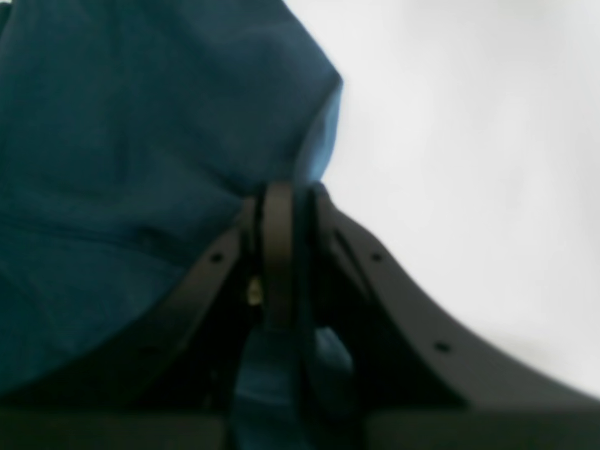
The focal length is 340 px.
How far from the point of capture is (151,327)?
63 millimetres

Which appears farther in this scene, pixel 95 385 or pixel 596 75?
pixel 596 75

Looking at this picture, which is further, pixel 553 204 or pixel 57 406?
pixel 553 204

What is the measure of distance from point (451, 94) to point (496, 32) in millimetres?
23

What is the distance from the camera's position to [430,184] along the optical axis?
0.360ft

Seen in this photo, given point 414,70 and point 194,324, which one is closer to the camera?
point 194,324

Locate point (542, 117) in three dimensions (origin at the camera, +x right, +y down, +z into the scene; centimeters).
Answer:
(7.3, -3.3, 10.3)

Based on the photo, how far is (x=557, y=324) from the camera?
10.0 centimetres

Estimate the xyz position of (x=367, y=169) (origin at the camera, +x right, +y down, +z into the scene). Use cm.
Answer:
(2.3, -1.9, 11.5)

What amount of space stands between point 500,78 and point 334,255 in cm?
7.9

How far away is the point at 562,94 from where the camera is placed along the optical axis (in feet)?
0.335

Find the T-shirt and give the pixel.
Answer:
[103, 162]

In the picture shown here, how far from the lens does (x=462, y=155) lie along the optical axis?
108 mm

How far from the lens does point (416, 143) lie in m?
0.112

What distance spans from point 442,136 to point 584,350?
0.075m

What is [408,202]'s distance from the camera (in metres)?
0.111

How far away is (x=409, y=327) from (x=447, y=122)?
0.247 ft

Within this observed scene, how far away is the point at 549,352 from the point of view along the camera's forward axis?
100mm
